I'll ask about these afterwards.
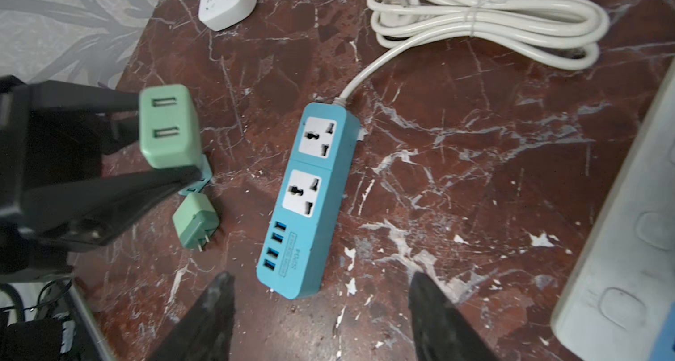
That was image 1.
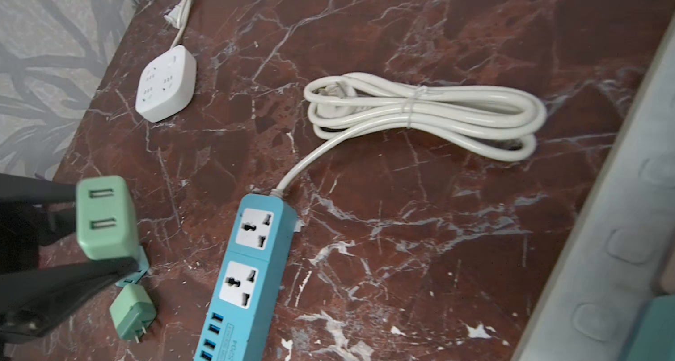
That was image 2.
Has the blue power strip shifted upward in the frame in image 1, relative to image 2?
yes
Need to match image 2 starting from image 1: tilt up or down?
up
